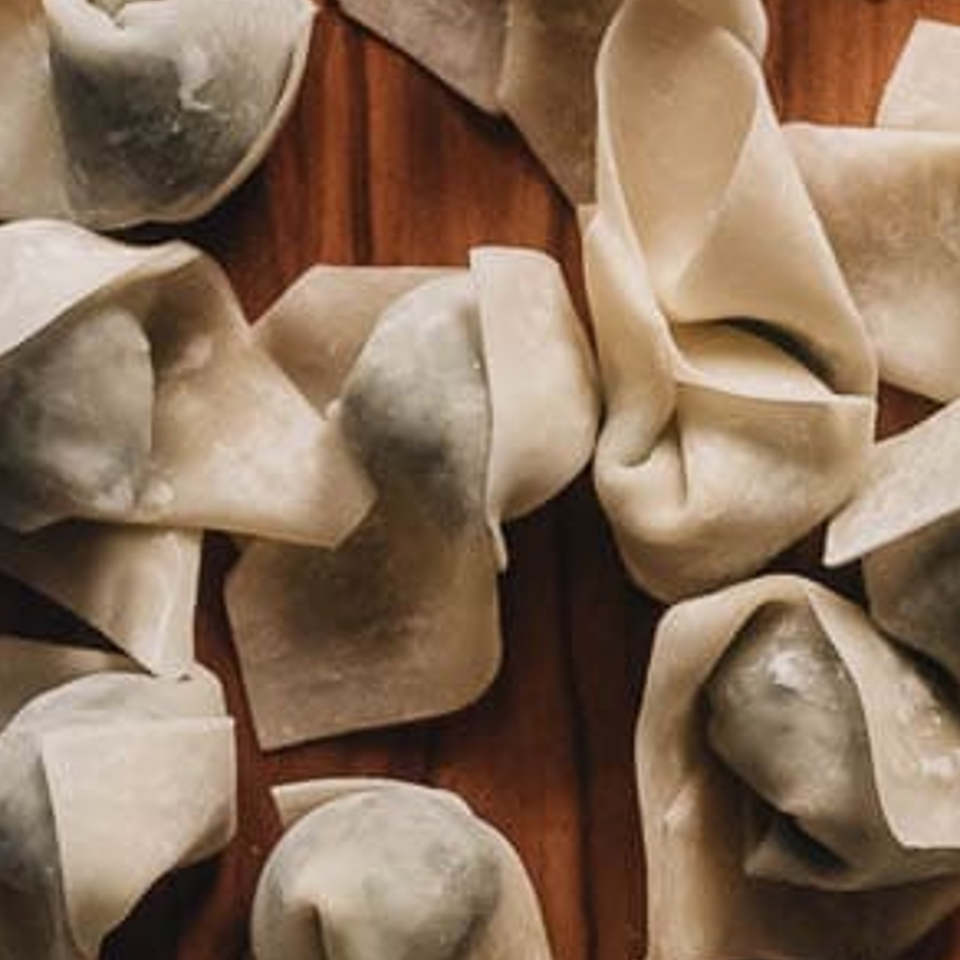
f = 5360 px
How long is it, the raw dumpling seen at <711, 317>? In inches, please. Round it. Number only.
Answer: 3
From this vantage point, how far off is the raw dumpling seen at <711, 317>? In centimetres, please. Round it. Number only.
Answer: 67
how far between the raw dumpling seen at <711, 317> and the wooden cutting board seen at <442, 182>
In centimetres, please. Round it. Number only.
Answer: 4
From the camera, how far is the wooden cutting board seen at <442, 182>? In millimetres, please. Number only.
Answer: 676
